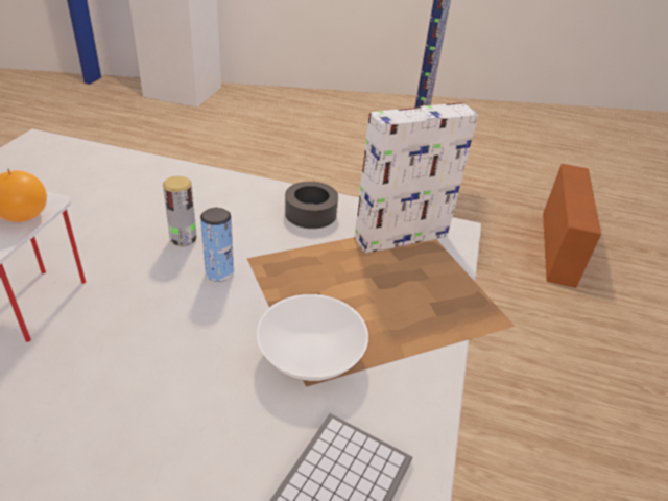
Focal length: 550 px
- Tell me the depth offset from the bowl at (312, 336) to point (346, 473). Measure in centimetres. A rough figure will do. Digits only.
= -20
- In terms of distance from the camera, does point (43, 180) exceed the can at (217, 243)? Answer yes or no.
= Yes.
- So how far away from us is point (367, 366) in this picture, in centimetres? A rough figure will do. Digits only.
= 88
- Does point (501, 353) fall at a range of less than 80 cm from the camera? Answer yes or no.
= No.
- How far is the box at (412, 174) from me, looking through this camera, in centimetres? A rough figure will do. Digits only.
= 103
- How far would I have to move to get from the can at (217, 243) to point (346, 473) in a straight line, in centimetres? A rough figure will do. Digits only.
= 44
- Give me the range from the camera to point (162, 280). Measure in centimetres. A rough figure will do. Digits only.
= 100
